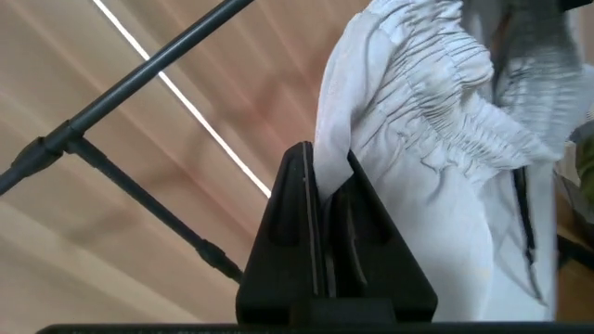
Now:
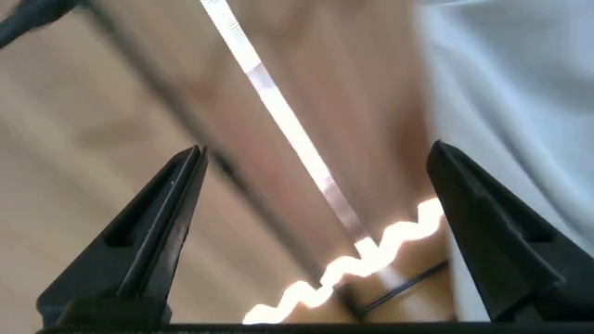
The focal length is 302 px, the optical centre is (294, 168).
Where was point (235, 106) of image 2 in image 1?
[218, 182]
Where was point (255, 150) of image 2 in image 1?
[242, 218]
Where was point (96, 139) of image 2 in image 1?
[89, 233]
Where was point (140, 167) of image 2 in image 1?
[133, 251]
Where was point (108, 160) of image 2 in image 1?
[101, 250]
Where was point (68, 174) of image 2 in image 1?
[63, 270]
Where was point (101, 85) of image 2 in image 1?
[91, 184]
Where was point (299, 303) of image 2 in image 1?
out of view
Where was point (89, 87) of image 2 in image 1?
[80, 187]
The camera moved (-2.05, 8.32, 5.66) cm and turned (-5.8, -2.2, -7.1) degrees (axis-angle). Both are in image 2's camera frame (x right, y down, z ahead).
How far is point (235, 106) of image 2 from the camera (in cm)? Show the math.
In image 1: (218, 182)
Lens distortion: small
Without the rotation = (218, 182) rotated by (5.8, 2.2, 7.1) degrees = (231, 143)
Shift in y = 143 - 106 = 37 px
Pixels from centre = 143 - 168 = -25 px
Depth = (focal length * move down - pixels from centre * move ahead) / shift = (302 * 8.32 - (-25) * 5.66) / 37 = (2512.64 - (-141.5)) / 37 = 2654.14 / 37 = 71.7 cm
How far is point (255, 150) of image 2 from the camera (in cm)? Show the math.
In image 1: (242, 218)
Lens distortion: small
Without the rotation = (242, 218) rotated by (5.8, 2.2, 7.1) degrees = (251, 181)
Shift in y = 181 - 150 = 31 px
Pixels from centre = 181 - 168 = 13 px
Depth = (focal length * move down - pixels from centre * move ahead) / shift = (302 * 8.32 - 13 * 5.66) / 31 = (2512.64 - 73.58) / 31 = 2439.06 / 31 = 78.7 cm
